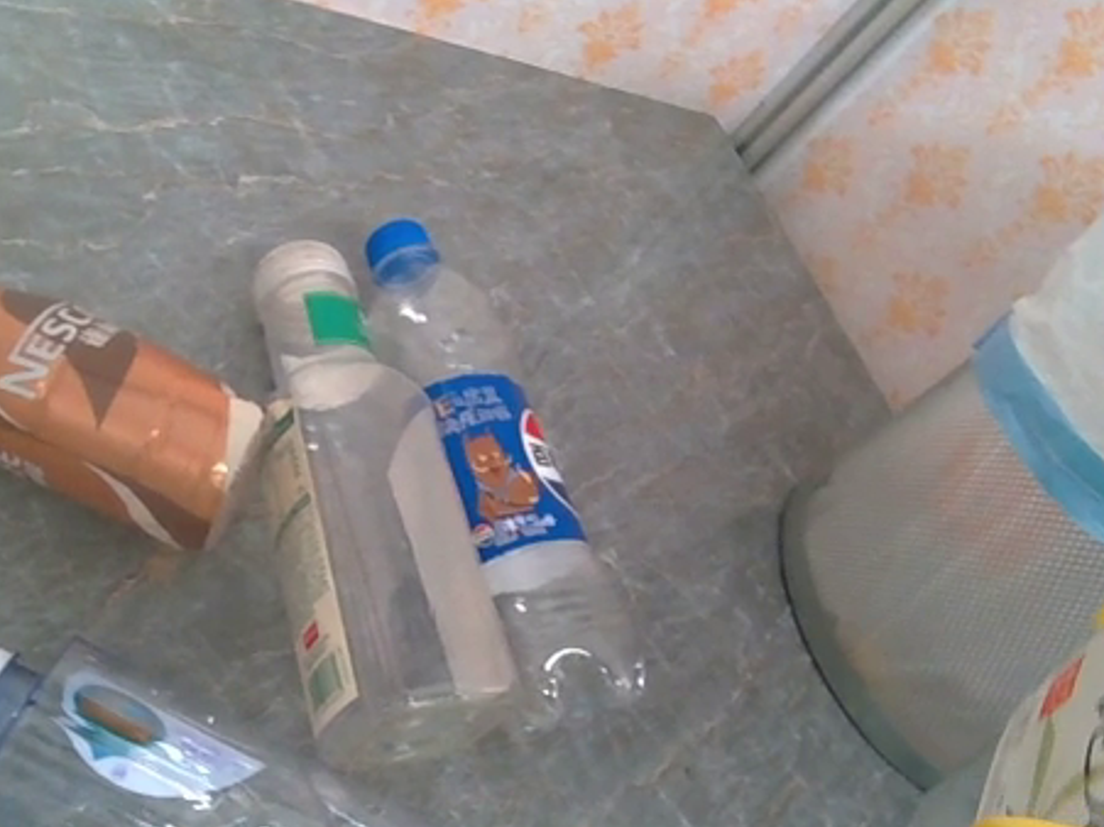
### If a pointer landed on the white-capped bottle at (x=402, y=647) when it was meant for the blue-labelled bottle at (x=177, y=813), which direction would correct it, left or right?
left

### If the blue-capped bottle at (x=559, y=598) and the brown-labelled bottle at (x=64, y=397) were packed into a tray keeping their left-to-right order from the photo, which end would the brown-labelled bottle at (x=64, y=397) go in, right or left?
left

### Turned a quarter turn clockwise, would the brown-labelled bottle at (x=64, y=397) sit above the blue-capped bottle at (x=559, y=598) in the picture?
yes

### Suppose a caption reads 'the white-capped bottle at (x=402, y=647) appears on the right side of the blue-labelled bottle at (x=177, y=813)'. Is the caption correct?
yes

